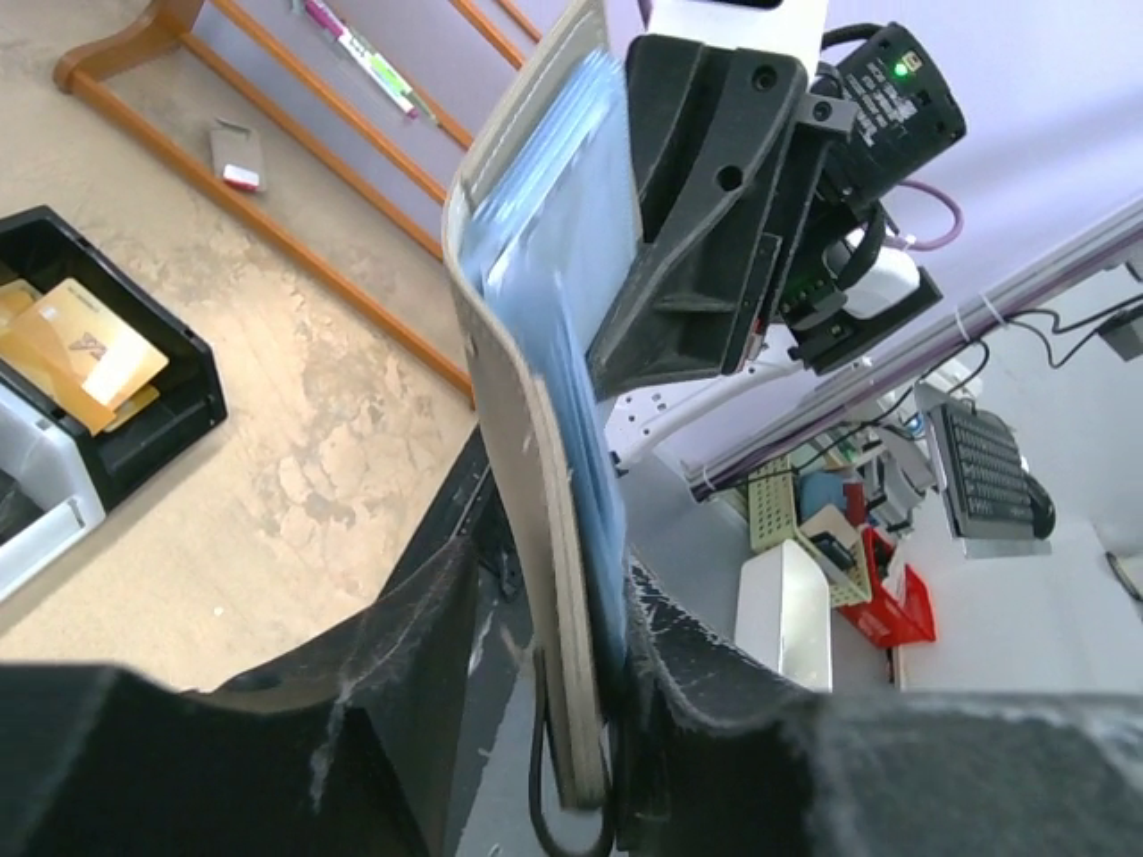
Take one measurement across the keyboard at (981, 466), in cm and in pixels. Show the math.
Real size ≈ 15.6 cm
Opposite edges: (970, 409), (995, 539)
Size in pixels = √((995 - 970)² + (539 - 409)²) = 132 px
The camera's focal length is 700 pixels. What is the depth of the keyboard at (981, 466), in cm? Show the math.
Distance = focal length · real size / size in pixels = 700 · 15.6 / 132 = 82.7 cm
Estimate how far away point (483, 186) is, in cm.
12.0
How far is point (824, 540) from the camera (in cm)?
103.2
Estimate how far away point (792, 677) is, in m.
0.90
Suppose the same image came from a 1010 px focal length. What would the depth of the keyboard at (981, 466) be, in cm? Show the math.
Distance = focal length · real size / size in pixels = 1010 · 15.6 / 132 = 119.4 cm
